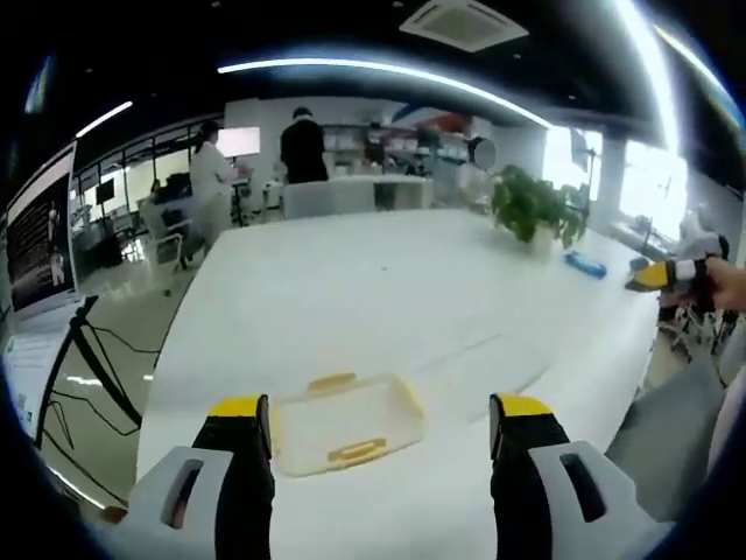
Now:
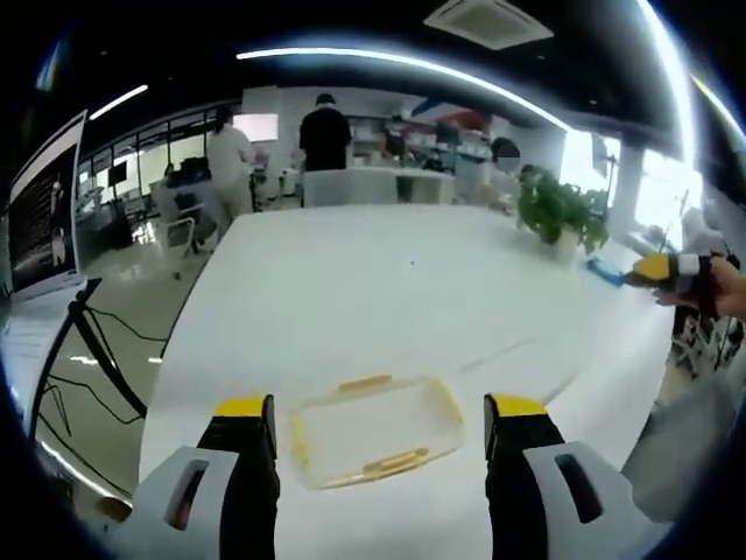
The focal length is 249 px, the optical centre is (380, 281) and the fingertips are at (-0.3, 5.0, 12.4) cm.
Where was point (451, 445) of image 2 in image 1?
[410, 438]
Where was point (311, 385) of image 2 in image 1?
[287, 385]
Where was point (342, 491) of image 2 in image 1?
[312, 479]
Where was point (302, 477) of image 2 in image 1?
[277, 467]
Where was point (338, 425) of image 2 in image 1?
[308, 419]
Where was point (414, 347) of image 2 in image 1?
[380, 347]
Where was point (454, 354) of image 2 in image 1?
[419, 351]
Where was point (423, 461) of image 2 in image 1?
[384, 452]
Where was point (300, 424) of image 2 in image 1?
[276, 419]
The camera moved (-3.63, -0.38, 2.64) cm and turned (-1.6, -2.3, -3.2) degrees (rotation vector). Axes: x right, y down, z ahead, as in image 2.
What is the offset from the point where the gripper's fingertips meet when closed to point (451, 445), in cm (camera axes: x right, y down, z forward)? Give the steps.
In image 1: (410, 438)
Lens distortion: too large to triangulate
Depth ≈ 21.1 cm
Right of the camera ≈ 7.5 cm
Down from the camera ≈ 17.1 cm
Offset = (right, down, depth) − fingertips = (7.5, 17.1, 21.1) − (-0.3, 5.0, 12.4) = (7.8, 12.1, 8.7) cm
Is that point where the fingertips would close? no
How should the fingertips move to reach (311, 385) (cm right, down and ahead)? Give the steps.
In image 1: (287, 385)
Lens distortion: too large to triangulate
Depth ≈ 27.5 cm
Right of the camera ≈ -8.3 cm
Down from the camera ≈ 12.6 cm
Offset = (right, down, depth) − fingertips = (-8.3, 12.6, 27.5) − (-0.3, 5.0, 12.4) = (-8.0, 7.6, 15.1) cm
Is that point where the fingertips would close? no
